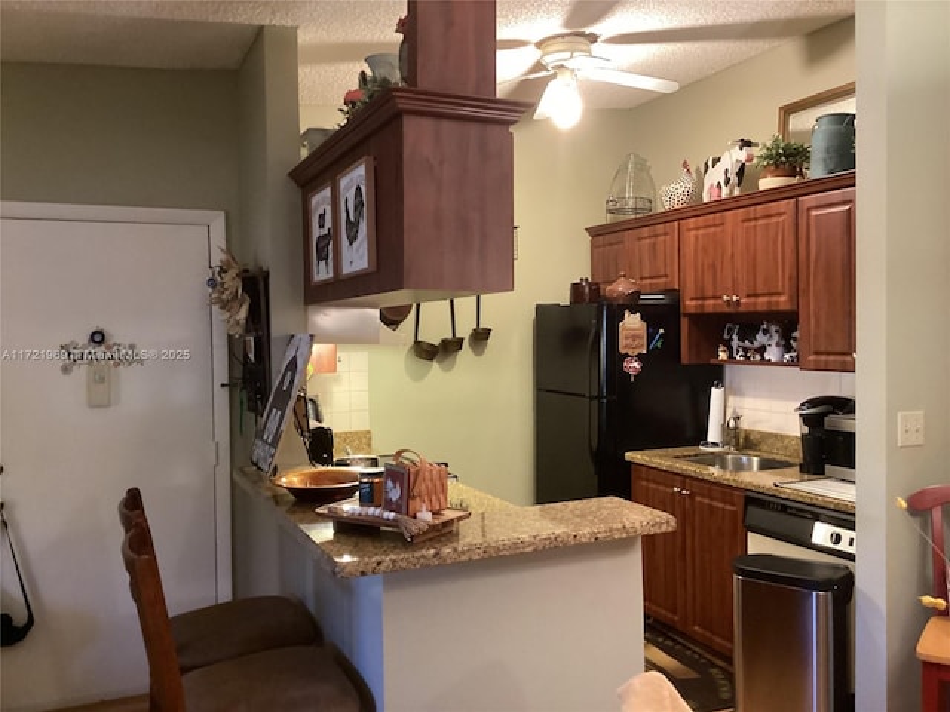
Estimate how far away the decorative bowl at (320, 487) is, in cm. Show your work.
Edge pixels: (272, 482), (358, 482)
Real span parallel to the image plane ≈ 26.0 cm
Span in pixels = 358 − 272 = 86 px
Focal length ≈ 840 px
Distance = focal length × real span / span in pixels = 840 × 26.0 / 86 = 254.0 cm
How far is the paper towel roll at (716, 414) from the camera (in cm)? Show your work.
Edge pixels: (719, 382), (714, 445)
Real span parallel to the image plane ≈ 31.1 cm
Span in pixels = √((719 − 714)² + (445 − 382)²) = 63 px
Distance = focal length × real span / span in pixels = 840 × 31.1 / 63 = 414.7 cm
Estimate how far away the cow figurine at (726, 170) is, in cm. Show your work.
Edge pixels: (739, 139), (715, 200)
Real span parallel to the image plane ≈ 30.6 cm
Span in pixels = √((739 − 715)² + (200 − 139)²) = 66 px
Distance = focal length × real span / span in pixels = 840 × 30.6 / 66 = 389.5 cm
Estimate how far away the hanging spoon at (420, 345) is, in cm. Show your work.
Edge pixels: (414, 306), (436, 357)
Real span parallel to the image plane ≈ 29.0 cm
Span in pixels = √((436 − 414)² + (357 − 306)²) = 56 px
Distance = focal length × real span / span in pixels = 840 × 29.0 / 56 = 435.0 cm
